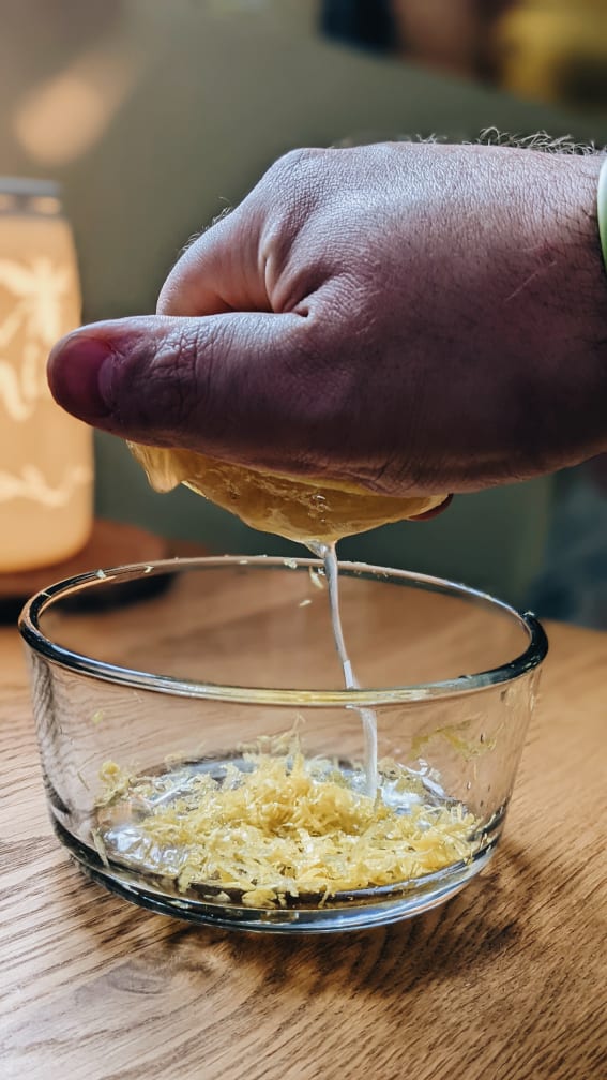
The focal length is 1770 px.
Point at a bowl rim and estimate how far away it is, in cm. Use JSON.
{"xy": [281, 693], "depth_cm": 46.3}
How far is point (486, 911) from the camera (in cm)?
50.2
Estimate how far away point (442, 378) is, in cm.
45.1
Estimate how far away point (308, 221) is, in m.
0.48
